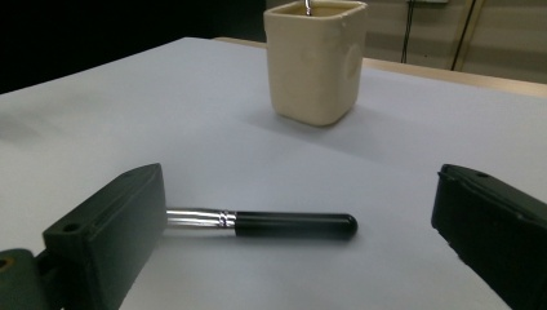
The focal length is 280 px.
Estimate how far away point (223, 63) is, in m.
0.482
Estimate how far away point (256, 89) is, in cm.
38.7
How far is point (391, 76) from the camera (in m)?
0.389
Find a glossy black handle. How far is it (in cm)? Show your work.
Position in the image: (257, 224)
Edges: (235, 224), (356, 226)
Apparent size = sqrt((356 - 235)^2 + (226 - 224)^2) = 121 px
Physical size: about 7.8 cm
Distance from the camera = focal length * physical size / apparent size = 280 * 7.8 / 121 = 18.0 cm
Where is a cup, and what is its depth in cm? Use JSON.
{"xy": [316, 41], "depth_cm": 24.0}
